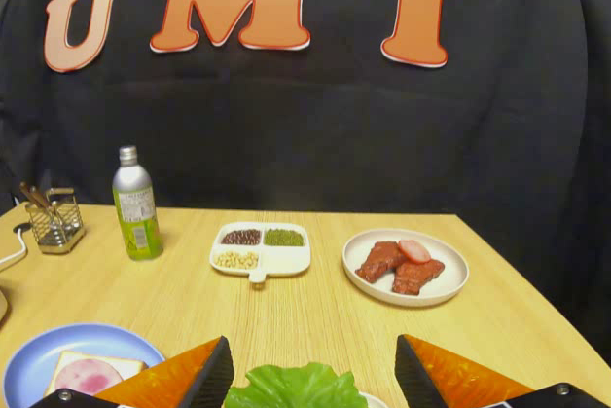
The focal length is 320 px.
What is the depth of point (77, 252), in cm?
44.8
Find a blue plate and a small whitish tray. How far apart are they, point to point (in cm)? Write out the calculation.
Blue plate: at (101, 340), depth ≈ 26.4 cm
Small whitish tray: at (279, 260), depth ≈ 47.5 cm
Difference in the image plane ≈ 19.6 cm
Depth difference = 47.5 − 26.4 = 21.1 cm
Total distance = √(difference in the image plane² + depth difference²) = √(19.6² + 21.1²) = 28.8 cm
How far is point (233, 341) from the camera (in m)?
0.327
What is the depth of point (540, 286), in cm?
81.6
